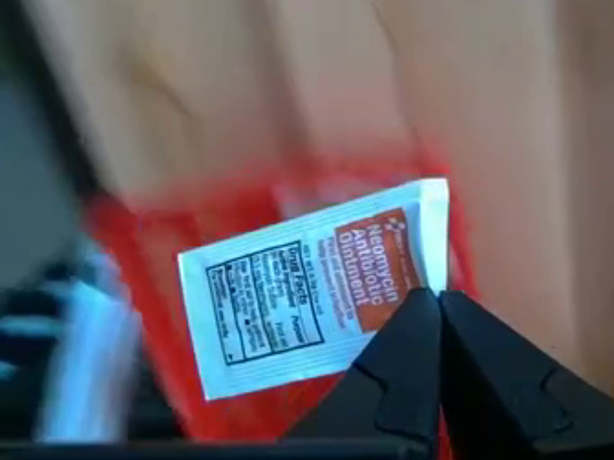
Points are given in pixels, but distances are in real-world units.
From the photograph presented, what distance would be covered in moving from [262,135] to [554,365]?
169 mm

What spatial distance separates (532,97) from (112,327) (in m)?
0.200

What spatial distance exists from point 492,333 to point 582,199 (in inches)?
5.17

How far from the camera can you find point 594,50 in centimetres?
16.9

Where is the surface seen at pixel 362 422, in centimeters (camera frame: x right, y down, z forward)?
(0.6, 2.0, 6.1)

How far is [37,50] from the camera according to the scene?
0.242m

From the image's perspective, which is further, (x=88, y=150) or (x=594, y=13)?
(x=88, y=150)

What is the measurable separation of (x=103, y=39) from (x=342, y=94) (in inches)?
3.71

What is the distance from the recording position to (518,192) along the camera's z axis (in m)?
0.199

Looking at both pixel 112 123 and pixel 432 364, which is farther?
pixel 112 123

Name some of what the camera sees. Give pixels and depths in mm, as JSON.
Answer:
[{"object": "blurred red basket", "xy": [159, 249], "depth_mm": 203}]

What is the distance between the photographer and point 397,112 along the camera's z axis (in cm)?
20.2

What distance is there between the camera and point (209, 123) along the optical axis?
0.758 ft

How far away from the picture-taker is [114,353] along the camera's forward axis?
274mm

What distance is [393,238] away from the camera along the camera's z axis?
0.112m

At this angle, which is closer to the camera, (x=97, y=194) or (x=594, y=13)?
(x=594, y=13)

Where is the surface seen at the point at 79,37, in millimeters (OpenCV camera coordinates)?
(-85, -73, 233)

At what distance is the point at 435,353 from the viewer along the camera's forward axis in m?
0.078
